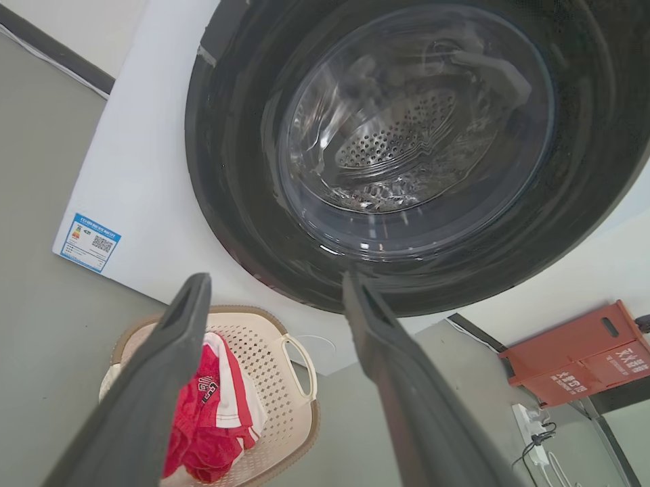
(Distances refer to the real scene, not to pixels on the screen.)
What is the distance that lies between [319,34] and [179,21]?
0.133m

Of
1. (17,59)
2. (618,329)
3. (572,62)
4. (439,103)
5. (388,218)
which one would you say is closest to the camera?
(572,62)

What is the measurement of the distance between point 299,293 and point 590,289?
4.208ft

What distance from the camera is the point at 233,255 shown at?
45.4 centimetres

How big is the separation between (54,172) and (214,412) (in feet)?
1.856

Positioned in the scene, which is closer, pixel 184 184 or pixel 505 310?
pixel 184 184

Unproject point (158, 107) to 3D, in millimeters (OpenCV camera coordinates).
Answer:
(-183, -151, 339)

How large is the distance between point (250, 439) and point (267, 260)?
294 mm

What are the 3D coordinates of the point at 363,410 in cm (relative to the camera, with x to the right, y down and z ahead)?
(8.7, 39.0, 79.8)

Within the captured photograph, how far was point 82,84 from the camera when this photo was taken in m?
0.799

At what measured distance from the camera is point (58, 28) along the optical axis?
765 mm

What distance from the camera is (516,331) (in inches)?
58.49

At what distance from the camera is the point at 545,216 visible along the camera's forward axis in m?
0.421

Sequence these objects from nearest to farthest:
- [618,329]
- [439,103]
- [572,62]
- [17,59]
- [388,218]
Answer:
[572,62], [439,103], [388,218], [17,59], [618,329]

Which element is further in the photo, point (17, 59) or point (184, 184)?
point (17, 59)

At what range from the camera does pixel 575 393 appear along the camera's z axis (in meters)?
1.490

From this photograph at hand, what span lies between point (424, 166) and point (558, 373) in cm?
138.0

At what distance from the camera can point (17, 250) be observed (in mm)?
473

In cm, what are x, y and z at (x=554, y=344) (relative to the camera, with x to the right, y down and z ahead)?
(91.9, 40.8, 144.3)

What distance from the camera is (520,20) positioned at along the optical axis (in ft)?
0.957

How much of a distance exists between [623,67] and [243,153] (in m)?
0.363

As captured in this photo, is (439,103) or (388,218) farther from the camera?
(388,218)

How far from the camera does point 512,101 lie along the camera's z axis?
0.365 meters
